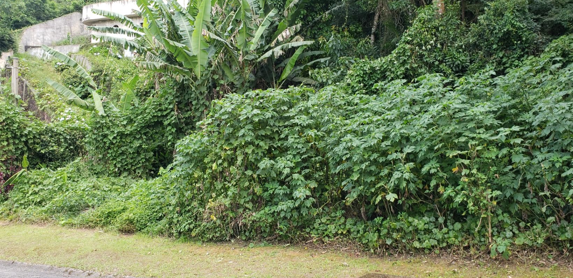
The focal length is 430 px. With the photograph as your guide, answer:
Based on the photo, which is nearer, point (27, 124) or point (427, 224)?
point (427, 224)

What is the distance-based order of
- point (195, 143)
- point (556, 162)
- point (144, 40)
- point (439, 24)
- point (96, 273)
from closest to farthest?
point (556, 162), point (96, 273), point (195, 143), point (439, 24), point (144, 40)

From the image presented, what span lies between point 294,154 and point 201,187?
1.89 meters

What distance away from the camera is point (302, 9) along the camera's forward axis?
13789mm

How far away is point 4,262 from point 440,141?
7.14 metres

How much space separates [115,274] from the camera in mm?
6086

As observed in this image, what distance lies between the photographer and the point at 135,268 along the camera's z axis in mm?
6235

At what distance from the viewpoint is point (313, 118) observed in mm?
7259

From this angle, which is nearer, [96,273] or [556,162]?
[556,162]

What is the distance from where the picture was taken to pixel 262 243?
7.30m

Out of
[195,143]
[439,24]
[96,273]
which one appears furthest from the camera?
[439,24]

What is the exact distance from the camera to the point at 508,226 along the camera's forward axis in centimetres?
565

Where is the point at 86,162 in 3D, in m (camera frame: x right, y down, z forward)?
(-5.95, 0.68, 12.80)

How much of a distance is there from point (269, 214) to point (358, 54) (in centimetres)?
738

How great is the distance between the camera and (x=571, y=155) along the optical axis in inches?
205

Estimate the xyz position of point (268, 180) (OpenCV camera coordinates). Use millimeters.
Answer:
(-296, 699, 7263)

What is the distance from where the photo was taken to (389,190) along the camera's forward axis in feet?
20.0

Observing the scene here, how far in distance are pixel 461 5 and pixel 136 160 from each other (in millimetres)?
10747

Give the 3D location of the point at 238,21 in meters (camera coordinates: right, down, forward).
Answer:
(-1.42, -3.47, 12.70)

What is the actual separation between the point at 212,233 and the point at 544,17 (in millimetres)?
9853

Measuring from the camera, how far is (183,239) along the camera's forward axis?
7809mm

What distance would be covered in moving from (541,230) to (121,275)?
5627 mm

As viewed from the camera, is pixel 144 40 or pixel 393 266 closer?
pixel 393 266
